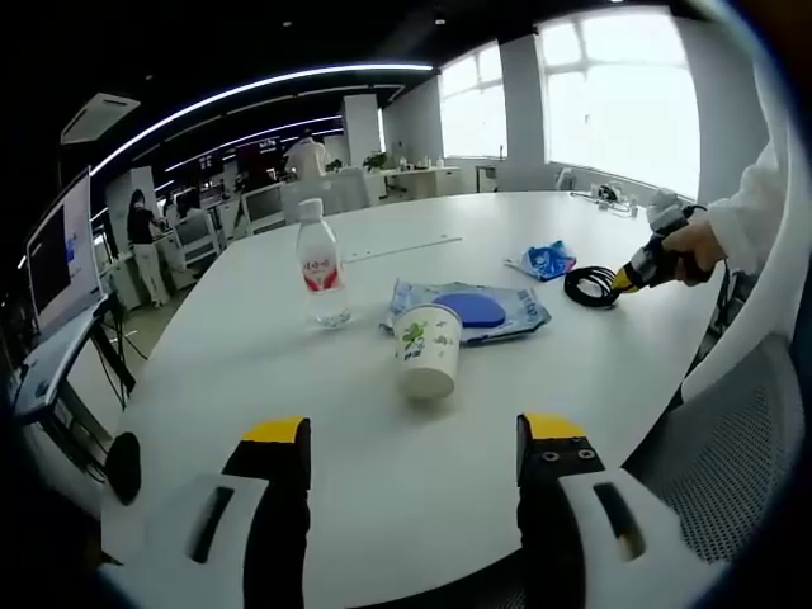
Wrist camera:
Teleop here, how wide is the paper cup so I can set the jaws? (Unit: cm) A rough figure will do.
Answer:
6
Work out how long the paper cup is. (Unit: cm) A rough figure will do.
Answer:
9
Depth to the paper cup, please. (Unit: cm) A rough figure will do.
Answer:
25
I'd like to know which is nearer the camera: the blue disc or the blue packet seen at (546, 263).
Answer:
blue disc
